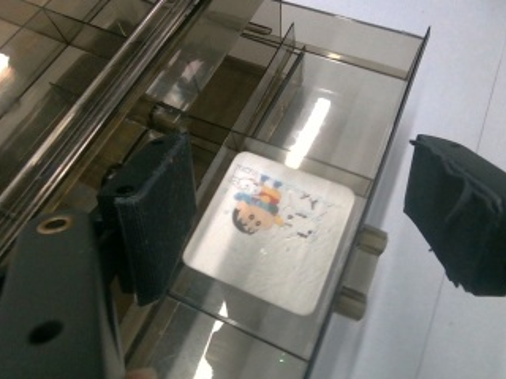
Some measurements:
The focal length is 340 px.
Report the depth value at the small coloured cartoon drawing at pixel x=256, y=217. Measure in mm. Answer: 145 millimeters
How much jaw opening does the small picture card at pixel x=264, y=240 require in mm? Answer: 57 millimeters
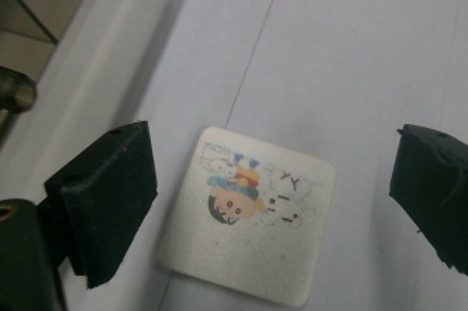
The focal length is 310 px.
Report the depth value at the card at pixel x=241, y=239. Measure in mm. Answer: 114 millimeters
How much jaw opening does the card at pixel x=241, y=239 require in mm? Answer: 58 millimeters
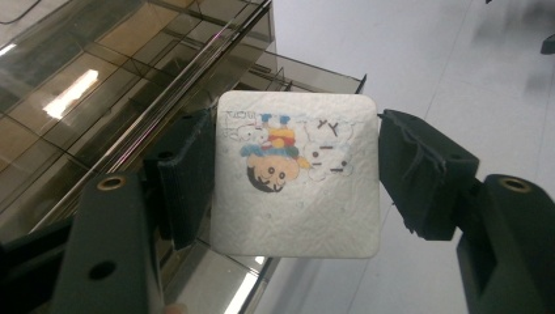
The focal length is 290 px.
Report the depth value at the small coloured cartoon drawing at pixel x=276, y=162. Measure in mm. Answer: 88 millimeters
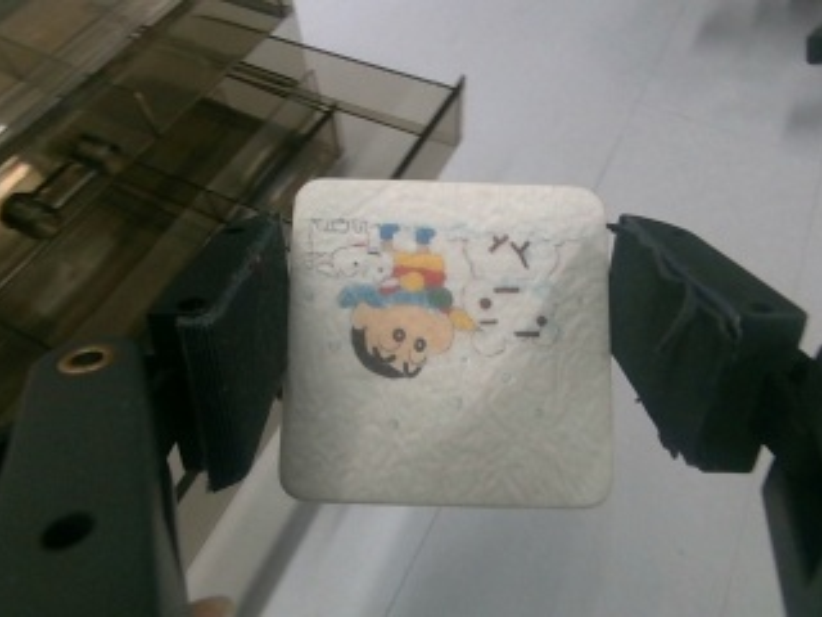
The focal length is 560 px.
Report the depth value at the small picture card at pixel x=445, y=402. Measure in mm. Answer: 86 millimeters
